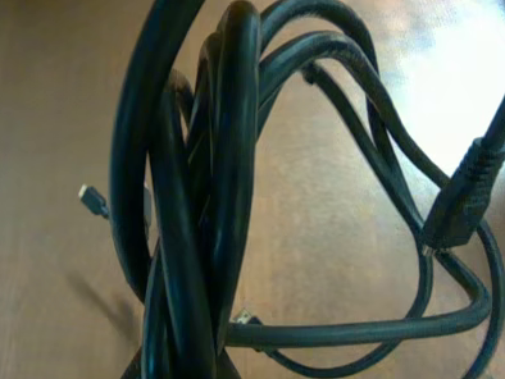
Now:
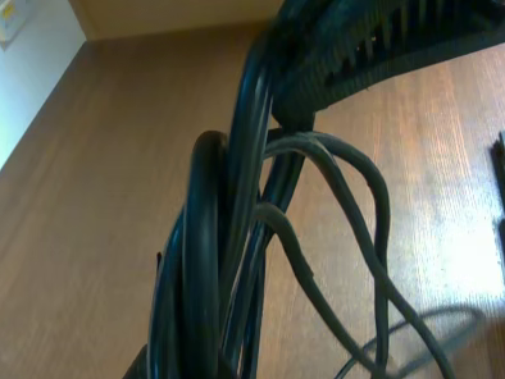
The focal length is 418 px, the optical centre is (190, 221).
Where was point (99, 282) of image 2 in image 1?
[50, 254]
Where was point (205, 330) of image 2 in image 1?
on the gripper
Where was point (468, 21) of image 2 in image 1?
moved
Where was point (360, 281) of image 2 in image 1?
[353, 175]
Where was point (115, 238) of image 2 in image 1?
[57, 197]
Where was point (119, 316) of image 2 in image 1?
[82, 289]
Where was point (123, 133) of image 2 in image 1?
[37, 66]
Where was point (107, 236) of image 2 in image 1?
[46, 197]
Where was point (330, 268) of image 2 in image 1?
[313, 170]
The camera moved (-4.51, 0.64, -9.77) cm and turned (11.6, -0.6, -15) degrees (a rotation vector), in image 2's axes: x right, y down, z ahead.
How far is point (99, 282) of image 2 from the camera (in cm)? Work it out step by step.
Same point in image 1: (50, 254)
Lens distortion: small
Corrected for the turn = (50, 254) rotated by (-11.6, 0.6, 15) degrees = (36, 302)
Disparity in x = 36 − 99 = -63 px
Pixels from centre = 36 − 190 = -154 px
Depth = (focal length × move right − pixels from centre × move ahead) / disparity = (418 × (-4.51) − (-154) × (-9.77)) / (-63) = (-1885.18 − 1504.58) / (-63) = -3389.76 / (-63) = 53.8 cm
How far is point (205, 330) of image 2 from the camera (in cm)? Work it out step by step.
Same point in image 1: it moves with the camera, so can't triangulate
Depth by eye ≈ 7.7 cm
